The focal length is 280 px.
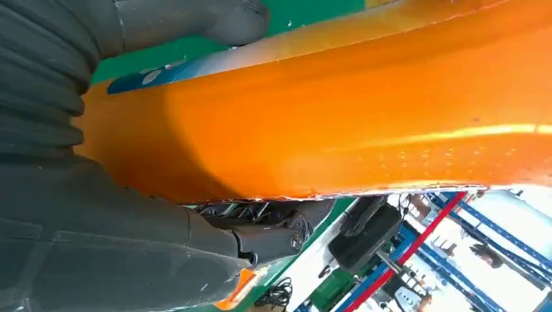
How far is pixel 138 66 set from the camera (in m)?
0.226

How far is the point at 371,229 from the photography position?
2.916ft

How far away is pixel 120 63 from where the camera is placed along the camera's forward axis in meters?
0.217

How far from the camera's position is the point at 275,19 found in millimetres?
280

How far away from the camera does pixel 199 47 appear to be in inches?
9.82

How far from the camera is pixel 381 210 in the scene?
2.959 feet

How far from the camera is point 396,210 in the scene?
2.986 feet
